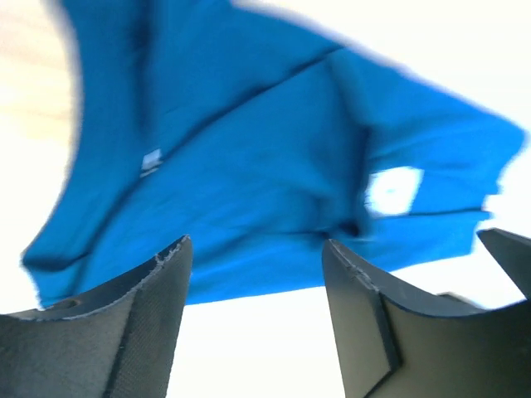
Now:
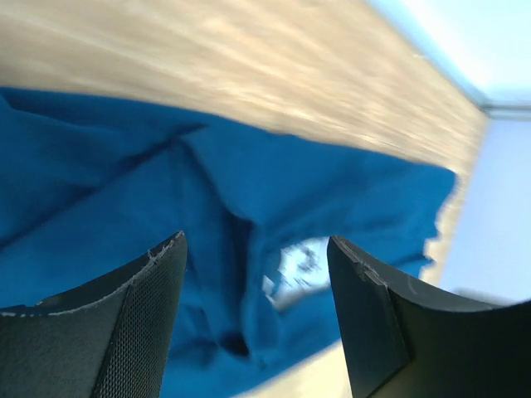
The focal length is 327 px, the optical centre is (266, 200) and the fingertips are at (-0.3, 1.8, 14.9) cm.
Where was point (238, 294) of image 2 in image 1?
[355, 190]
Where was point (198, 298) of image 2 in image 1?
[328, 188]
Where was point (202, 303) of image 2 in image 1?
[330, 192]
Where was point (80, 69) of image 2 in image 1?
out of view
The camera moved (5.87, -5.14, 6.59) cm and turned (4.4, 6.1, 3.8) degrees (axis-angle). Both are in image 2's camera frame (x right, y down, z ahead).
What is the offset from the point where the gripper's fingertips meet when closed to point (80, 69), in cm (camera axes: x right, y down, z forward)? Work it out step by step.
Match in image 1: out of view, so can't triangulate
Estimated depth ≈ 15.0 cm
Right of the camera ≈ -8.7 cm
Down from the camera ≈ -6.1 cm
Offset = (right, down, depth) − fingertips = (-8.7, -6.1, 15.0) − (-0.3, 1.8, 14.9) = (-8.4, -7.9, 0.1) cm
Between the fingers? no
